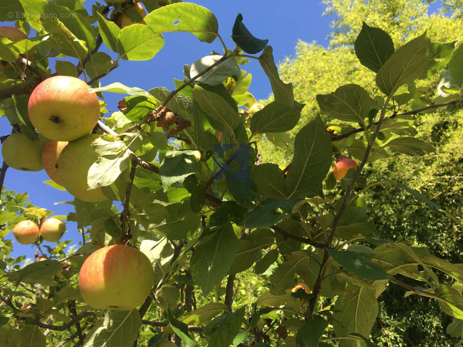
I'm curious how long the green leaf near column 309, row 160 is. Answer in a sentence.

The longest measurement of the green leaf near column 309, row 160 is around 8.4cm.

What size is the cluster of apples near column 34, row 231 along its longest edge? Answer in a sentence.

A ruler laid along the cluster of apples near column 34, row 231 would read about 13.6cm.

What's the depth of the green leaf near column 309, row 160 in this frame? Answer in a sentence.

Measured from the camera, the green leaf near column 309, row 160 is 46.3cm away.

Any idea how wide the apple near column 116, row 278 is? Answer in a sentence.

The physical width of the apple near column 116, row 278 comes out to 7.8cm.

I'm trying to tell which is farther from the camera, the apple near column 116, row 278 or the cluster of apples near column 34, row 231. Answer in a sentence.

Out of the apple near column 116, row 278 and the cluster of apples near column 34, row 231, the one further from the camera is the cluster of apples.

